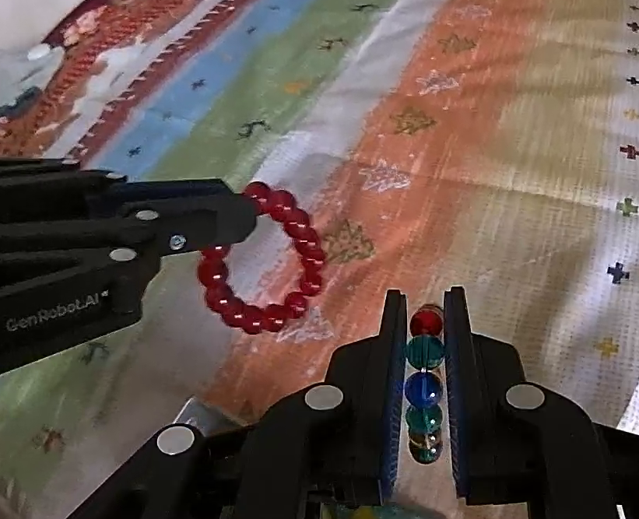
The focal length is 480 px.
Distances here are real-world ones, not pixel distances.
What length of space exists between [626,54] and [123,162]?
536 millimetres

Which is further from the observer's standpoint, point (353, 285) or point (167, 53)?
point (167, 53)

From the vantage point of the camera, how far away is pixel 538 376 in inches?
9.82

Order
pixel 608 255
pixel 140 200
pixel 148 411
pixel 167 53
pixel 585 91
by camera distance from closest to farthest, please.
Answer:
1. pixel 140 200
2. pixel 608 255
3. pixel 148 411
4. pixel 585 91
5. pixel 167 53

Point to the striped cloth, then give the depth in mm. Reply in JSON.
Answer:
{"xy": [590, 166], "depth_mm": 316}

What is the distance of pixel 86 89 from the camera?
0.602 m

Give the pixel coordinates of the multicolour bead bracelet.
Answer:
(426, 384)

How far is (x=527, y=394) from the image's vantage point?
0.249 feet

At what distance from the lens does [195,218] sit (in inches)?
5.99

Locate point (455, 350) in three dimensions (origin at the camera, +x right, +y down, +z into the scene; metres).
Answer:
(0.027, 0.019, 0.093)

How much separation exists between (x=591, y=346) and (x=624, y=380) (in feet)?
0.098

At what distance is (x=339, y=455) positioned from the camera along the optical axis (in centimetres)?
7.5

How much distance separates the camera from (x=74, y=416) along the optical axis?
1.008ft

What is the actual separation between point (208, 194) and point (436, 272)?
0.611 feet

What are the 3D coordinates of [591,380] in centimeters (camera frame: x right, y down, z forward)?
(15.0, 7.5, 23.6)

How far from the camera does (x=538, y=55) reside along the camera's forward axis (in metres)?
0.409

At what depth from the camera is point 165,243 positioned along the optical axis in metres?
0.143

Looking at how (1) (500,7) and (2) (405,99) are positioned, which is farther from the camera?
(1) (500,7)
